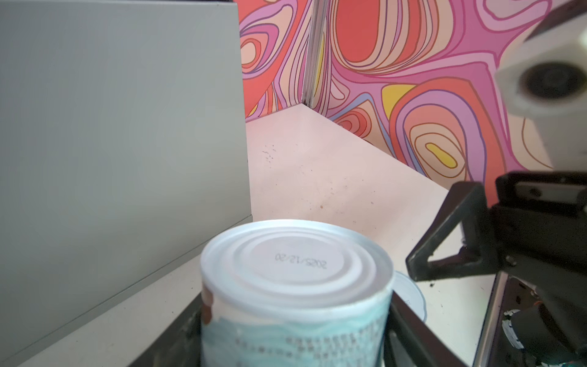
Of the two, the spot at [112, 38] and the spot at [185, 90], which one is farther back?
spot at [185, 90]
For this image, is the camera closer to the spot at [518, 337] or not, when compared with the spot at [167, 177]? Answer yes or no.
no
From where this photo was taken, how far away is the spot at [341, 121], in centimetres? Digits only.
79.7
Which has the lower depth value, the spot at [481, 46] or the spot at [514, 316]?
spot at [514, 316]
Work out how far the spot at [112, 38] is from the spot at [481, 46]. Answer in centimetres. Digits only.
63.5
